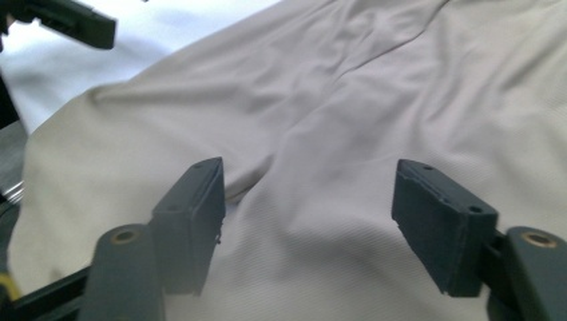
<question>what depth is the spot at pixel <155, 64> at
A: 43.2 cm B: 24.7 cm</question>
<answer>B</answer>
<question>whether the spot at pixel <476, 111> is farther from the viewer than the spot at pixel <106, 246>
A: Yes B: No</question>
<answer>A</answer>
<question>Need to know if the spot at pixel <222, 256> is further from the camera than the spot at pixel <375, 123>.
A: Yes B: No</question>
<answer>B</answer>
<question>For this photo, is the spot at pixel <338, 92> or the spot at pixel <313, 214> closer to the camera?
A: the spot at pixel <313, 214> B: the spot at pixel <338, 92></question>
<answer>A</answer>
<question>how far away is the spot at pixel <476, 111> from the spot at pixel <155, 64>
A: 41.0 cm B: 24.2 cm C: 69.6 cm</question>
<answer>B</answer>
